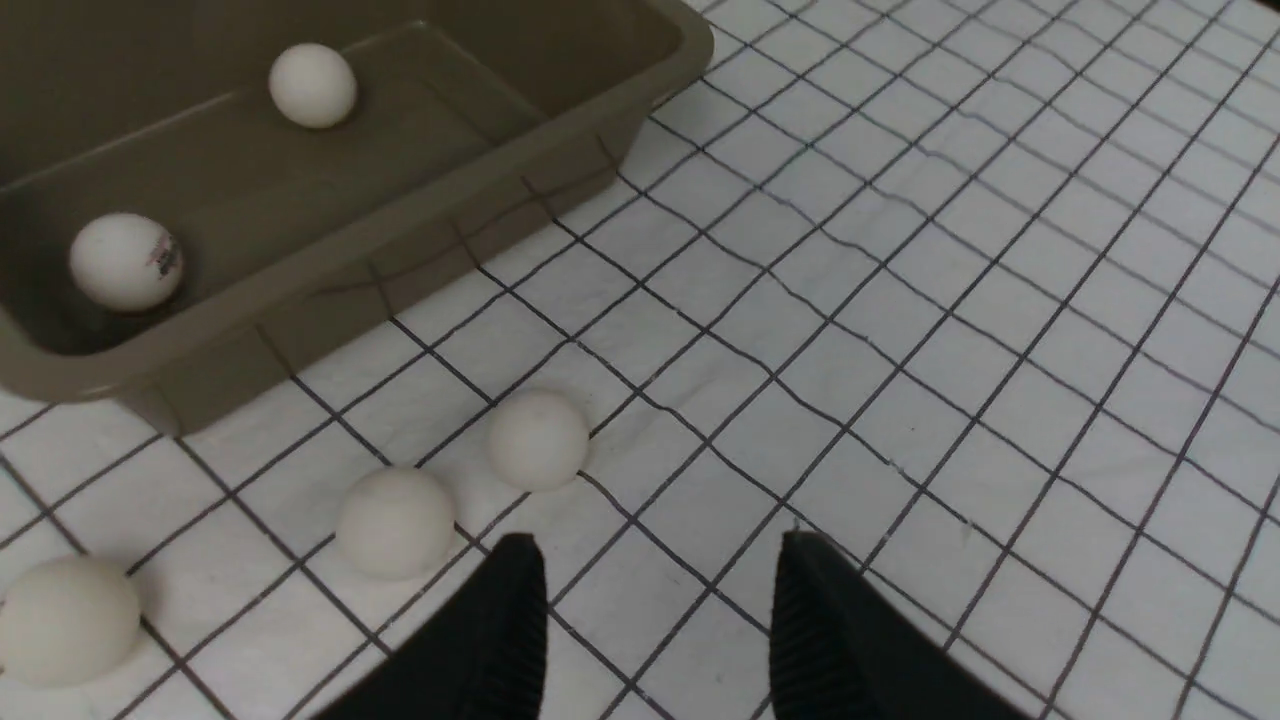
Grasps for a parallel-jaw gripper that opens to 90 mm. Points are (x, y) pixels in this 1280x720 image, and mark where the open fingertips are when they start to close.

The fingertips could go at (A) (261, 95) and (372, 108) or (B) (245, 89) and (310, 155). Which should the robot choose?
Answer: A

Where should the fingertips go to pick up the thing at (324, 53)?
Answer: [[252, 112], [379, 101]]

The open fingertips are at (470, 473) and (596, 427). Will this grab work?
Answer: Yes

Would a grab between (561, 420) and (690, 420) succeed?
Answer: No

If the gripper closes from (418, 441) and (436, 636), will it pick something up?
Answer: No

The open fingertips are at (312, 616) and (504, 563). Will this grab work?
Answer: No

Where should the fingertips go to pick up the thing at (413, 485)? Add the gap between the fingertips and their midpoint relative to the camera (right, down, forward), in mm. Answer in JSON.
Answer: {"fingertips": [[309, 556], [483, 516]], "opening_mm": 62, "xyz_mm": [-89, 60, 330]}

